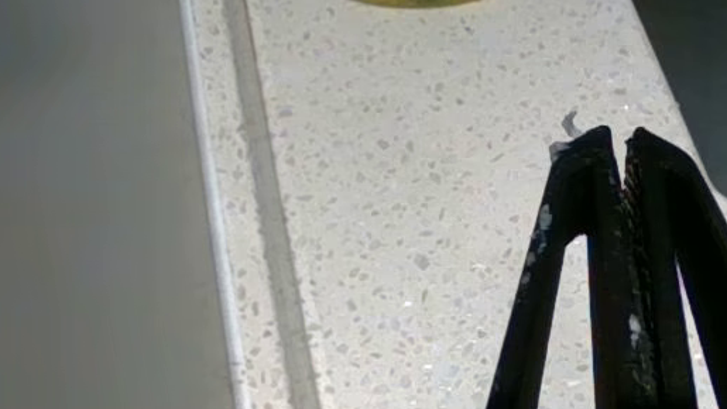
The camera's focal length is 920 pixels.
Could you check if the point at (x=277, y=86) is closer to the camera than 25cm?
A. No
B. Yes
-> A.
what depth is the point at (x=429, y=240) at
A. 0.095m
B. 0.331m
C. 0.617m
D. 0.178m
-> B.
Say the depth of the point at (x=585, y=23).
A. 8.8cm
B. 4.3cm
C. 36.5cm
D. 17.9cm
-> C.
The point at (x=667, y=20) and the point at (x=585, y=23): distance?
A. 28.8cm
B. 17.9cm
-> B.
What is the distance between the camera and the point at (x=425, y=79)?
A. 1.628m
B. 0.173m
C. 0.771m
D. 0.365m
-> D.
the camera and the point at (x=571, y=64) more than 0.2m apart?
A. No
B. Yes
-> B.
